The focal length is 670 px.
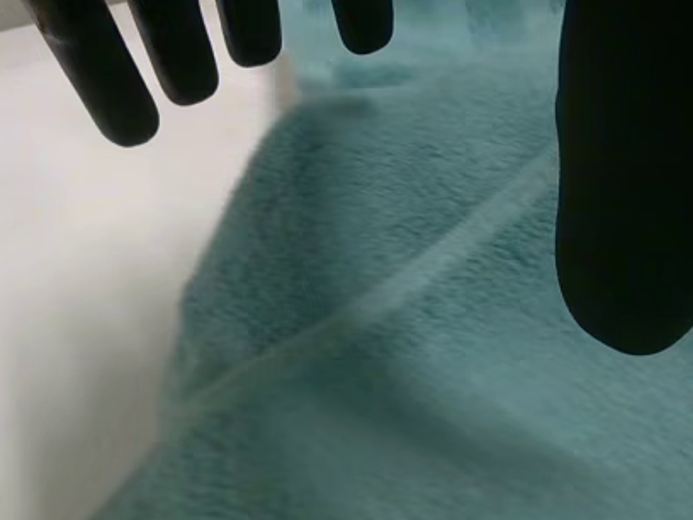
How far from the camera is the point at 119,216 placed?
329mm

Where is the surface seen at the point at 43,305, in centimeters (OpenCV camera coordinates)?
(-12.8, 1.9, 28.4)

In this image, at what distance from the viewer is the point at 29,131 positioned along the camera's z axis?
416mm

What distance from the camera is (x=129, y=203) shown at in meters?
0.338

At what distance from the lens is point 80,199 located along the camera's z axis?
1.129 feet

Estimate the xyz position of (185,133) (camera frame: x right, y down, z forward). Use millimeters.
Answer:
(-92, -73, 381)

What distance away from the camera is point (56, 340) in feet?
0.891

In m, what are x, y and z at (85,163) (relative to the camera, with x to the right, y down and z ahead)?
(-0.146, -0.054, 0.374)

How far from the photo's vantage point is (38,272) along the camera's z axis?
299 millimetres

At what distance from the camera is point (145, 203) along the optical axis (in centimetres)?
33.6

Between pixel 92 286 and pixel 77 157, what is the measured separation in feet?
0.409

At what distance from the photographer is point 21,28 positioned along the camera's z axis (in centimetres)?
60.9

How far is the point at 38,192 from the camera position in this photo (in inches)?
13.97
